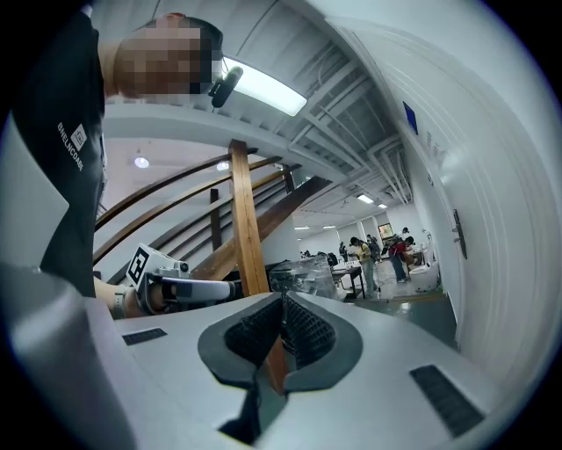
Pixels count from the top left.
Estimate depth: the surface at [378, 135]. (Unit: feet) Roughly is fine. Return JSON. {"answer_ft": 5}
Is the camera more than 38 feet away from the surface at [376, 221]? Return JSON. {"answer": false}
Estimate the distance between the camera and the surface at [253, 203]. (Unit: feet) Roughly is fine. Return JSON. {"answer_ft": 4}
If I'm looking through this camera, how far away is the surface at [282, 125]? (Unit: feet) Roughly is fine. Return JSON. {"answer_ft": 5}
